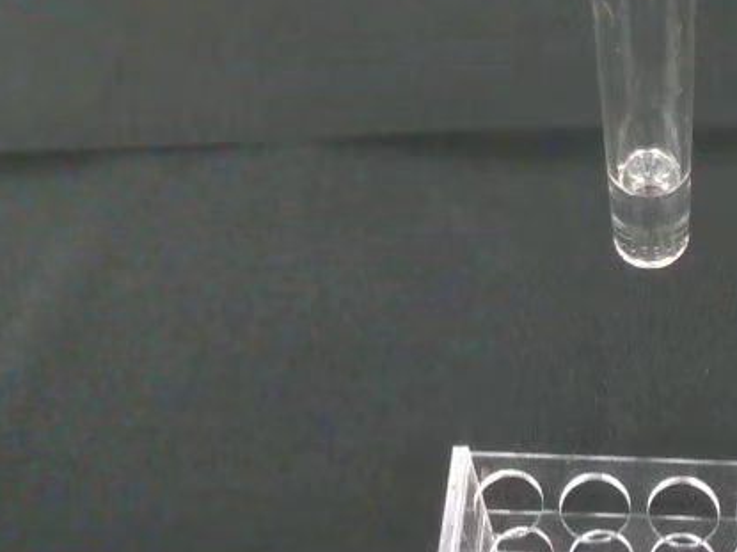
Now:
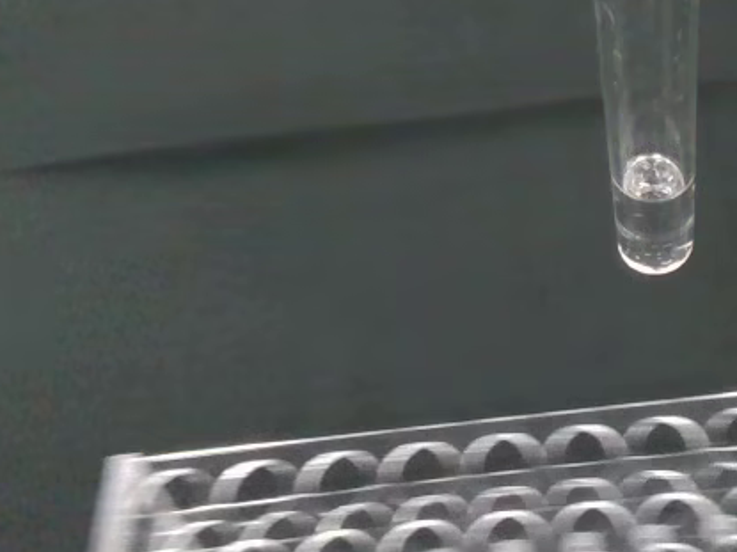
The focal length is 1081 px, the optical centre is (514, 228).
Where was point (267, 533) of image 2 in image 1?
[584, 548]
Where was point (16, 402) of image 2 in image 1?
[330, 374]
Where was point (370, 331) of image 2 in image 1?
[685, 346]
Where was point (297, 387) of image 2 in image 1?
[608, 397]
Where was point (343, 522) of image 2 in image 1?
[665, 550]
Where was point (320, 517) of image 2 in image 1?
[641, 541]
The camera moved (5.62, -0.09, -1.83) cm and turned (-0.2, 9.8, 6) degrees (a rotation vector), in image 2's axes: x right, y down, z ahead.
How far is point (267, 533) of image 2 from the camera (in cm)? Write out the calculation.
Same point in image 1: (584, 548)
Lens distortion: small
Corrected for the turn = (584, 548) rotated by (0.2, -9.8, -6) degrees = (432, 545)
Parallax in x = 432 - 267 = 165 px
Pixels from centre = 432 - 514 = -82 px
Depth = (focal length * move right - pixels from centre * move ahead) / parallax = (1081 * 5.62 - (-82) * (-1.83)) / 165 = (6075.22 - 150.06) / 165 = 5925.16 / 165 = 35.9 cm
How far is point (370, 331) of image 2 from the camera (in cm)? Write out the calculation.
Same point in image 1: (685, 346)
Lens distortion: small
Corrected for the turn = (685, 346) rotated by (0.2, -9.8, -6) degrees = (510, 332)
Parallax in x = 510 - 370 = 140 px
Pixels from centre = 510 - 514 = -4 px
Depth = (focal length * move right - pixels from centre * move ahead) / parallax = (1081 * 5.62 - (-4) * (-1.83)) / 140 = (6075.22 - 7.32) / 140 = 6067.9 / 140 = 43.3 cm
